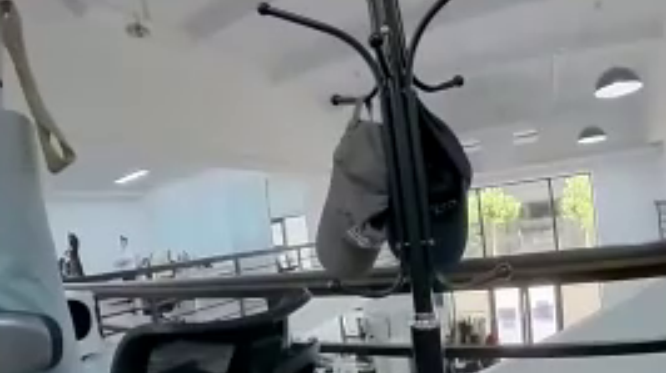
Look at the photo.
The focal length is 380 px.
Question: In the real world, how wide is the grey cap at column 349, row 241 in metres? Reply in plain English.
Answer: To fit around the grey cap at column 349, row 241, the fingers should spread 0.091 meters.

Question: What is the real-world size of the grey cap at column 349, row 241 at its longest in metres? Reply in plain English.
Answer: Measured end to end, the grey cap at column 349, row 241 is approximately 0.241 meters.

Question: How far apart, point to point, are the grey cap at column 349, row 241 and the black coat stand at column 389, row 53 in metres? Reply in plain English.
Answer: As the crow flies, the grey cap at column 349, row 241 to the black coat stand at column 389, row 53 is 0.286 meters.

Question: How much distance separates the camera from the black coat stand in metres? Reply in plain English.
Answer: The black coat stand sits 0.521 meters from the camera.

